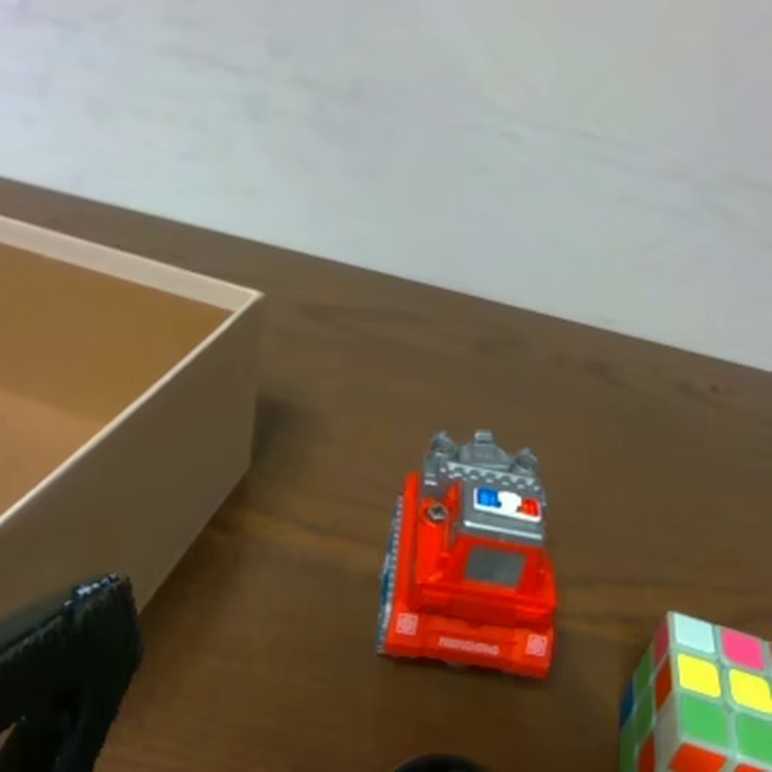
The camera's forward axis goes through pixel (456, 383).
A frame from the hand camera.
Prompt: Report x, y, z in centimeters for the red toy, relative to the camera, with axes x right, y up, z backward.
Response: [0.5, -8.3, -26.6]

